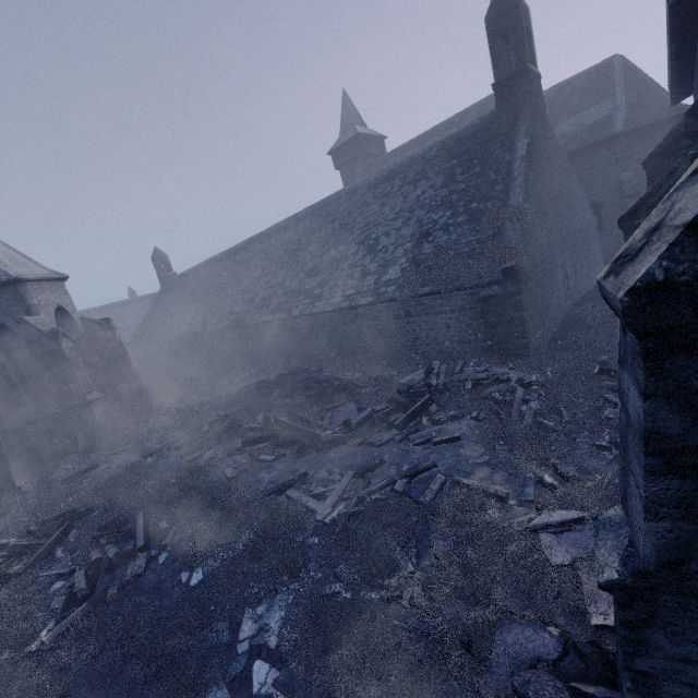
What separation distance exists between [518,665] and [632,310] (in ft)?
12.5

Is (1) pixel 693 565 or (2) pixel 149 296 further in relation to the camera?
(2) pixel 149 296

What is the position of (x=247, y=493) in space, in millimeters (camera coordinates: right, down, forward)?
(-2468, 3497, 8445)

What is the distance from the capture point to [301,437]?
33.9ft

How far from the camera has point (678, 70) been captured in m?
9.60

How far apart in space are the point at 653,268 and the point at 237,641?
6.42 meters

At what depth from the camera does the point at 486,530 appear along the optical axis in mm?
5316

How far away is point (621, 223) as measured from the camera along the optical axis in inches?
268

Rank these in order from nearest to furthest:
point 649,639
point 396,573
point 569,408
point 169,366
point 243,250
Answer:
point 649,639 → point 396,573 → point 569,408 → point 243,250 → point 169,366

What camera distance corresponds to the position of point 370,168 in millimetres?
33250

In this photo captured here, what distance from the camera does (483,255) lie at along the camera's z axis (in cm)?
1176

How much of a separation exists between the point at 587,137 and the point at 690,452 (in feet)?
82.5

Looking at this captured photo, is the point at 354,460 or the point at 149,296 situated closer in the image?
the point at 354,460

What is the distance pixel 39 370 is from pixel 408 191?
1753 cm

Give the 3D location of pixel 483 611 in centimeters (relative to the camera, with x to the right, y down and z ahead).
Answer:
(159, 309, 412)

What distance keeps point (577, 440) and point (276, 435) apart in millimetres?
7518

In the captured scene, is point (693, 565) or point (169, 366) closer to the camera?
point (693, 565)

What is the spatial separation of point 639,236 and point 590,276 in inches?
780

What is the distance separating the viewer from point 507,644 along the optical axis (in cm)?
367

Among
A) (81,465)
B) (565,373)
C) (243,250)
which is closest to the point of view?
(565,373)

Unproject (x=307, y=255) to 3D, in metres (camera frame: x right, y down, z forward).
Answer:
(-2.49, -5.52, 20.66)

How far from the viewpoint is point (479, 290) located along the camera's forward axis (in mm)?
11641

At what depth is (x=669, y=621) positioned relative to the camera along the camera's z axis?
2.19 metres
